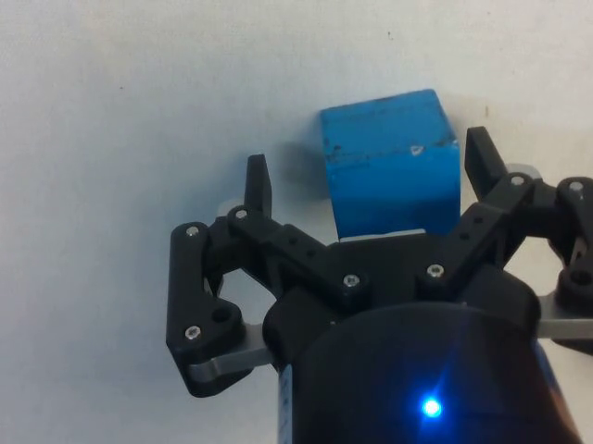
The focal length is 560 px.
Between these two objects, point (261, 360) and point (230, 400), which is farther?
point (230, 400)

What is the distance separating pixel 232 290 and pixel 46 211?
0.105 meters

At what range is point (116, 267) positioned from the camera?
0.307m

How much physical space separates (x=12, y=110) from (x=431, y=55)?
18.1cm

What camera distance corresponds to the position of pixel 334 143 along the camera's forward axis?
22.4 cm

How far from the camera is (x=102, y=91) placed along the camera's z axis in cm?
24.3

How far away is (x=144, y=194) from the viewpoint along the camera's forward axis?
0.277m

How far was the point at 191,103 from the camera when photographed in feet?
0.809

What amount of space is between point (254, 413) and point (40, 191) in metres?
0.212

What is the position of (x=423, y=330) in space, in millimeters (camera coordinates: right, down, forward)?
(26, 20, 116)

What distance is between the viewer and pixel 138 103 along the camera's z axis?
24.6 cm

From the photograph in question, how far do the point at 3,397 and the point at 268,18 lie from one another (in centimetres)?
31.1

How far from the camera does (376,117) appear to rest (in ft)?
0.767

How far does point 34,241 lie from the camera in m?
0.295

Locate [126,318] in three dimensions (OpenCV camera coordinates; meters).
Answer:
(-0.101, 0.051, 0.333)

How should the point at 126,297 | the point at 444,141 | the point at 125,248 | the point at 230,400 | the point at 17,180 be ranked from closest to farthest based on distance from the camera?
1. the point at 444,141
2. the point at 17,180
3. the point at 125,248
4. the point at 126,297
5. the point at 230,400

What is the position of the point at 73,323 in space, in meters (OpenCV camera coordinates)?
(-0.133, 0.054, 0.335)

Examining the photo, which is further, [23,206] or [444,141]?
[23,206]

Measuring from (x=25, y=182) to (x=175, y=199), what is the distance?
0.231 ft

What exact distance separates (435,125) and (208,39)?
0.320ft

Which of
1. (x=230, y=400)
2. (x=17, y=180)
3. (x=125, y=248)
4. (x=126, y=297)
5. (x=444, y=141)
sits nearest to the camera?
(x=444, y=141)

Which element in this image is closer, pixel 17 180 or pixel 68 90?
pixel 68 90

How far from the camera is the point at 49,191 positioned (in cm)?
27.5
